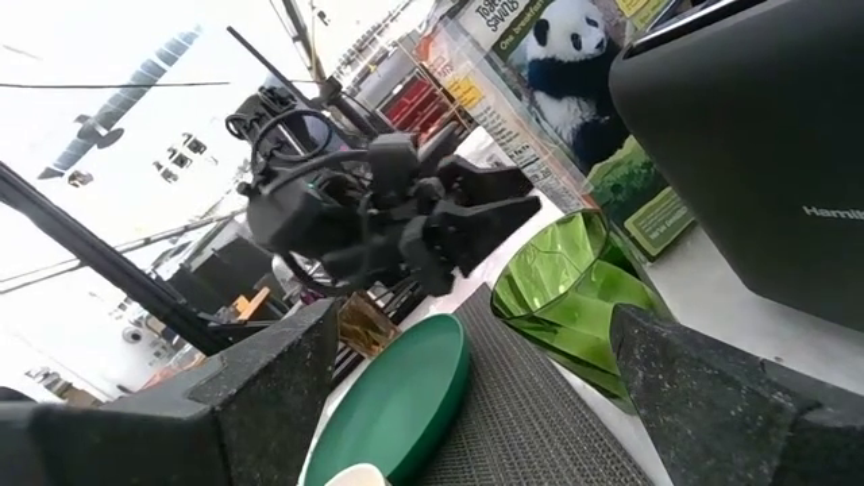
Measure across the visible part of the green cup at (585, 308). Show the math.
Actual span ≈ 7.3 cm
Edges: (550, 355), (625, 256)
Span in pixels = sqrt((625 - 550)^2 + (355 - 256)^2) = 124 px
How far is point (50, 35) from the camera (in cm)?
310.8
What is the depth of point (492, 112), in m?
0.354
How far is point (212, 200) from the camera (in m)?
3.990
